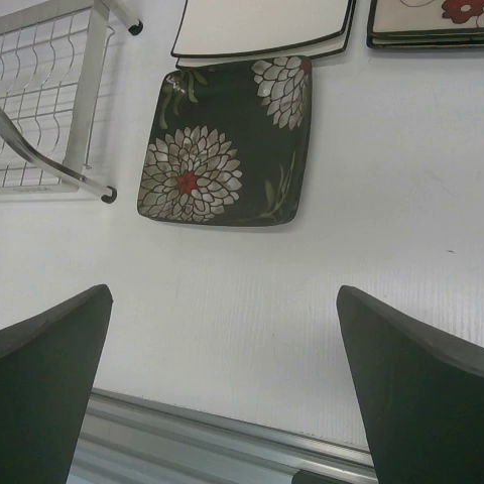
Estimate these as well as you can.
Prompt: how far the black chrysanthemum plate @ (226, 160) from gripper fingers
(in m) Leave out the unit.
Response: 0.324

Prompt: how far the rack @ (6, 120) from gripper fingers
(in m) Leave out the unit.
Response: 0.354

